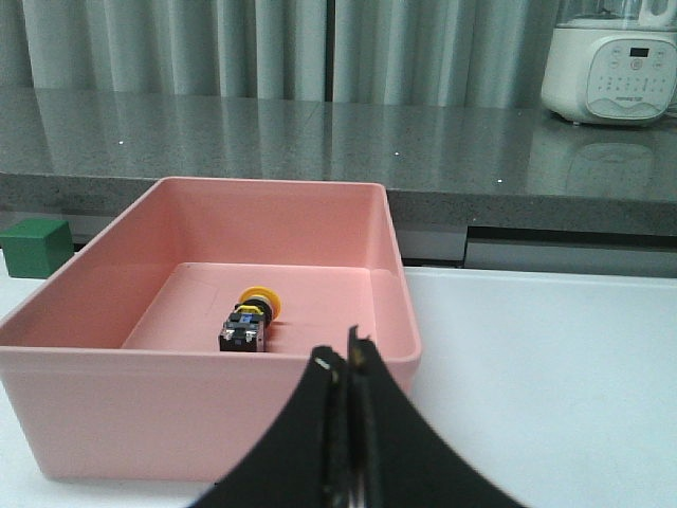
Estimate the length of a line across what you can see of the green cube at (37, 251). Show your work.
Physical size ≈ 6.5 cm
Endpoints: (37, 218), (37, 277)
Apparent size = 277 − 218 = 59 px
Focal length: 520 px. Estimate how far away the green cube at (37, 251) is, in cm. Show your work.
Distance = focal length × physical size ÷ apparent size = 520 × 6.5 ÷ 59 = 57.3 cm
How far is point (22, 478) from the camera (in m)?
0.323
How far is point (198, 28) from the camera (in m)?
1.133
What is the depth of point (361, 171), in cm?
63.7
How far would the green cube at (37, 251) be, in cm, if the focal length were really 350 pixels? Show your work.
Distance = focal length × physical size ÷ apparent size = 350 × 6.5 ÷ 59 = 38.6 cm
